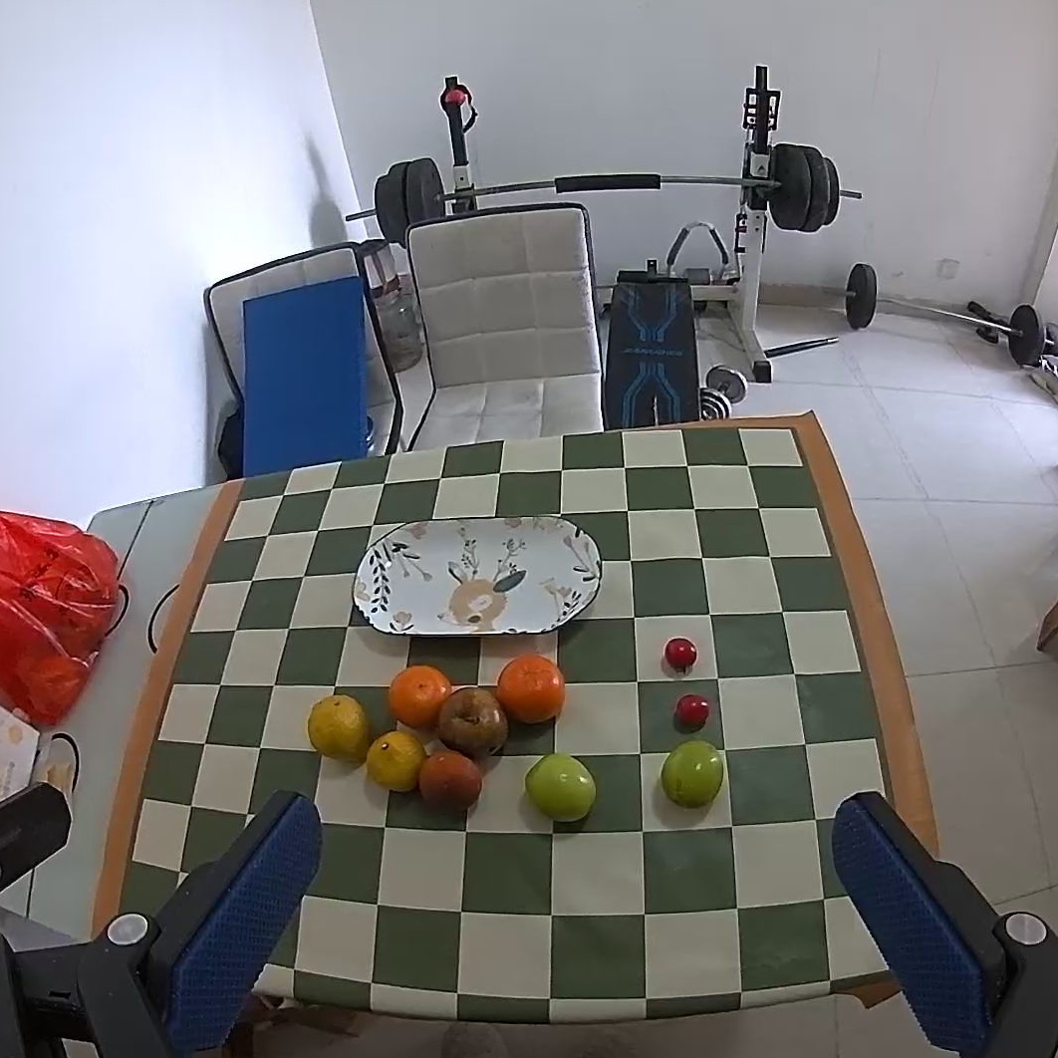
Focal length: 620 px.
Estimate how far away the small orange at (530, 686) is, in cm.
58.4
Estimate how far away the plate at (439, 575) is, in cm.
69.8
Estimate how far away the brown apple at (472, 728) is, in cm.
54.8
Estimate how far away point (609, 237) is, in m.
2.062
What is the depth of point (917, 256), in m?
2.025
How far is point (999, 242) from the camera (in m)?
1.861
